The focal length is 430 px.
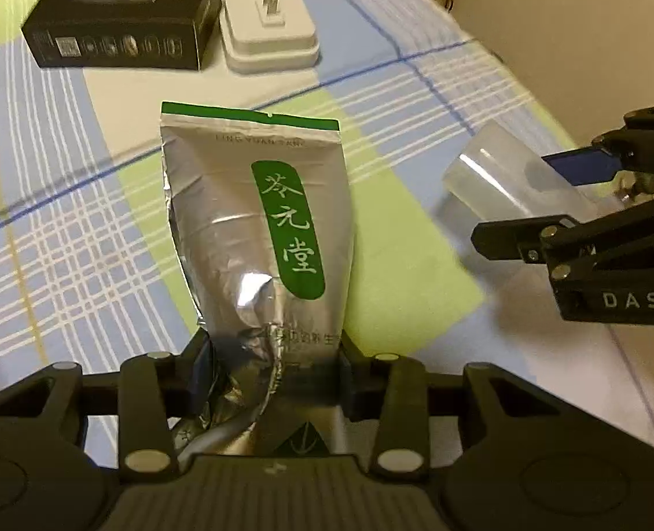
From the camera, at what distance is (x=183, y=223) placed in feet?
0.460

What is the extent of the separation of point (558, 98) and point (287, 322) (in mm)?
823

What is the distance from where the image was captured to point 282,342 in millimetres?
122

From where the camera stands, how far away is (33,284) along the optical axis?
0.625ft

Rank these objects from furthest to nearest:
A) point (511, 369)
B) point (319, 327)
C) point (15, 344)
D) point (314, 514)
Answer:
point (511, 369) > point (15, 344) > point (319, 327) > point (314, 514)

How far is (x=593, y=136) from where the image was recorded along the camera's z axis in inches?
26.93

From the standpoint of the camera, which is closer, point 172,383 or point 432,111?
point 172,383

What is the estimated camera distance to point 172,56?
9.47 inches

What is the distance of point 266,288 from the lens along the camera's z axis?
128 millimetres

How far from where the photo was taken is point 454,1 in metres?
0.798

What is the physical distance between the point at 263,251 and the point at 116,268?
11.2 centimetres

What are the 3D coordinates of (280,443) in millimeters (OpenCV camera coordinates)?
(-13, 54, 123)

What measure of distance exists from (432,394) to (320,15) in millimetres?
303

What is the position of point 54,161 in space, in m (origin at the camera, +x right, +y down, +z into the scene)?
(-0.162, -0.061, 0.215)

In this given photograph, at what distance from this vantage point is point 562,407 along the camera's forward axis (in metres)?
0.074

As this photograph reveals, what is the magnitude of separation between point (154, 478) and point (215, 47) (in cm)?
28.4

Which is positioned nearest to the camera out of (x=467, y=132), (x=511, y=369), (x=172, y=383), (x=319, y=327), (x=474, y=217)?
(x=172, y=383)

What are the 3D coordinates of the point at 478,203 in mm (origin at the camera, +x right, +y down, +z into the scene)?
(72, -28, 195)

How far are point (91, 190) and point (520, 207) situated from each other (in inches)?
8.80

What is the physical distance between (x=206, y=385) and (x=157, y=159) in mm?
163

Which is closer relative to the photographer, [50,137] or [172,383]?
[172,383]

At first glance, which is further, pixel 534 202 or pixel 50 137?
pixel 50 137

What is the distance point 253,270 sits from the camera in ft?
0.426
